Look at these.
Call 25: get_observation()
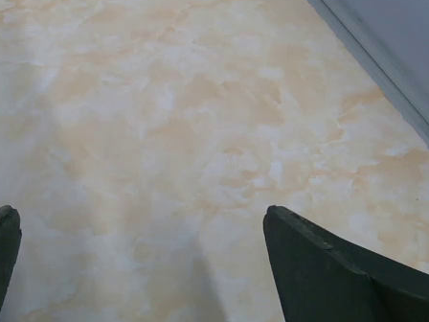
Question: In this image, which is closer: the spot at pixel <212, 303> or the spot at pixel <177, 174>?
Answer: The spot at pixel <212, 303>

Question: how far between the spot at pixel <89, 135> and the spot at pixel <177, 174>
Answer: 6.0 cm

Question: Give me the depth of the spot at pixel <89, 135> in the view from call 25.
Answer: 24.7 cm

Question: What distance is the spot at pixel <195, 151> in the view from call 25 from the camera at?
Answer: 25.1 cm

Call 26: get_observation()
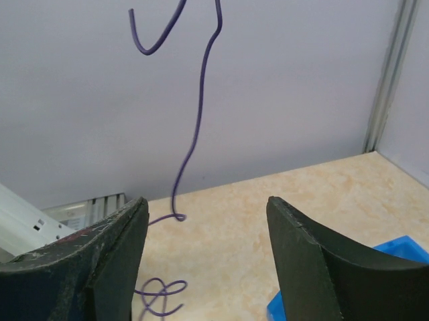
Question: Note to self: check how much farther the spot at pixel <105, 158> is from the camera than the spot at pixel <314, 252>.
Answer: 60.8 cm

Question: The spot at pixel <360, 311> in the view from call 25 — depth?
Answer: 9.0 cm

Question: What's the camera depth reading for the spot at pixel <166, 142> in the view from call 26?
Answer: 70.9 cm

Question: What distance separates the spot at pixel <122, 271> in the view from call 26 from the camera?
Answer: 10.6 cm

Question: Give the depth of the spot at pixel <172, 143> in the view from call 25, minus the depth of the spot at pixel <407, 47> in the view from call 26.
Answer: -44.4 cm

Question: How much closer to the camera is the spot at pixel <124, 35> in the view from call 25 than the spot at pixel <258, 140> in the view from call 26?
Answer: 47.3 cm

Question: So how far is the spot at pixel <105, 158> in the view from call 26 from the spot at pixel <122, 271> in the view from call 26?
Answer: 62.9 cm

